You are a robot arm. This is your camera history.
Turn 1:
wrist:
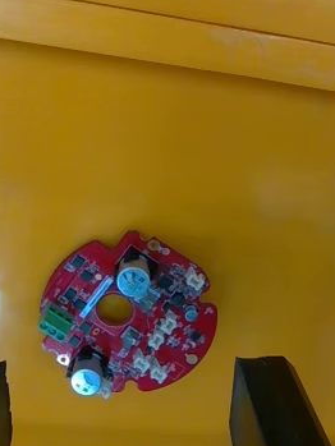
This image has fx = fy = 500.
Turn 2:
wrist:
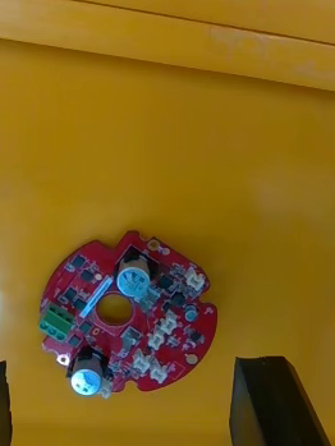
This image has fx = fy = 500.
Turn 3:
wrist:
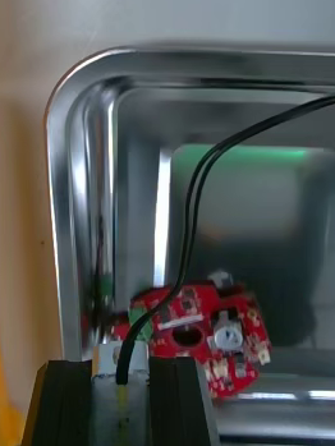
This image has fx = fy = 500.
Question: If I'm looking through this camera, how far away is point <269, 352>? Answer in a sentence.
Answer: The camera sees point <269, 352> at a depth of 31.7 centimetres.

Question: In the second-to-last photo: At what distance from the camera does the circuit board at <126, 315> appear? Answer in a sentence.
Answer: Looking through the camera, the circuit board at <126, 315> is about 27.7 centimetres away.

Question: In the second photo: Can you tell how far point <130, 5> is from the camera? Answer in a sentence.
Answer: Relative to the camera, point <130, 5> sits at a depth of 14.8 centimetres.

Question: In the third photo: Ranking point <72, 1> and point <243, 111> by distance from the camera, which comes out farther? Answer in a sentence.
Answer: Depth comparison of point <72, 1> and point <243, 111>: the farther is point <243, 111>.

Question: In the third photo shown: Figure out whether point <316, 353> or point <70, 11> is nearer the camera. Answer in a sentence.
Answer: For point <70, 11> versus point <316, 353>, closer to the camera is point <70, 11>.

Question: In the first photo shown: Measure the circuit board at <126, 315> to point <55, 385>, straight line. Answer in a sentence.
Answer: Measured point to point, the circuit board at <126, 315> and point <55, 385> are 6.6 centimetres apart.

